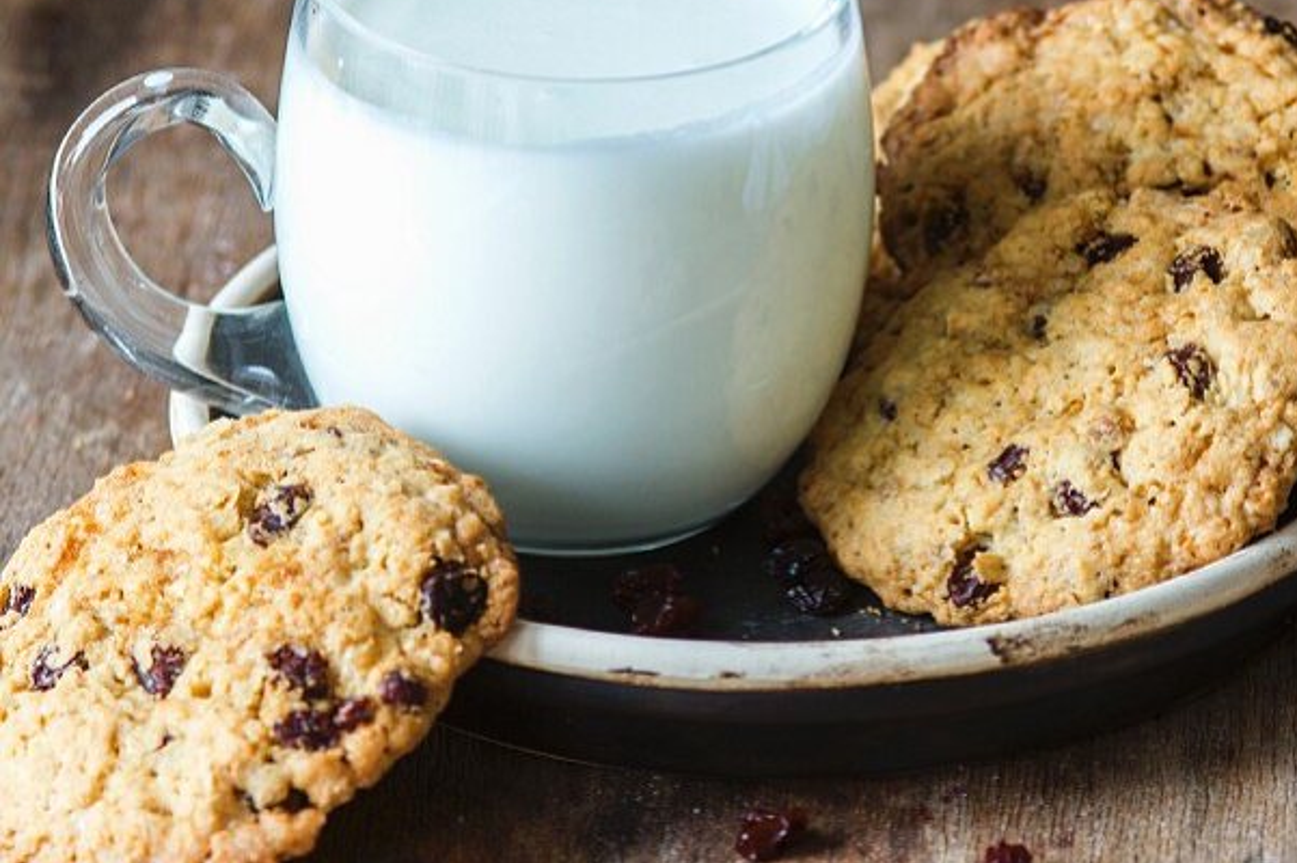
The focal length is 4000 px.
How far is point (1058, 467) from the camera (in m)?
0.532
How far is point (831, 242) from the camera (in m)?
0.544
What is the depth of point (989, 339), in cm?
55.3
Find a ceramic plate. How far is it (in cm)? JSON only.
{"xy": [894, 659], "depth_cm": 50.9}
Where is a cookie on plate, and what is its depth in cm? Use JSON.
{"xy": [1149, 134], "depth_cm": 57.2}
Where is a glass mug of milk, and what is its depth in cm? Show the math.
Location: (536, 188)
Edges: (57, 247), (870, 154)
Span in the image = sqrt((870 - 57)**2 + (247 - 154)**2) = 818 px
Real span ~ 11.0 cm
Distance = focal length * real span / span in the image = 4000 * 11.0 / 818 = 53.8 cm
